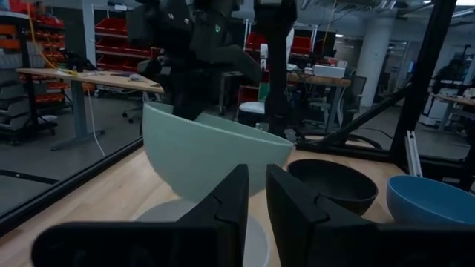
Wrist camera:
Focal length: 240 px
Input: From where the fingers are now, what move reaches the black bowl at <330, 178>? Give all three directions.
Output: 17.5 centimeters to the right, 19.3 centimeters down and 33.5 centimeters forward.
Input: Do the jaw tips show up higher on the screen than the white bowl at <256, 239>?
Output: Yes.
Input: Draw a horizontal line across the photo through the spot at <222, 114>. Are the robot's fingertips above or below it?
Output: Below.
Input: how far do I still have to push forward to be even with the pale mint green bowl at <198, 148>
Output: 6.0 centimeters.
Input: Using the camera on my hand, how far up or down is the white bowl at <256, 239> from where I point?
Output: 21.4 centimeters down.
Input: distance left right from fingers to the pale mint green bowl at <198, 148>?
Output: 3.9 centimeters to the left.
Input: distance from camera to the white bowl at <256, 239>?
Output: 36.0 centimeters.
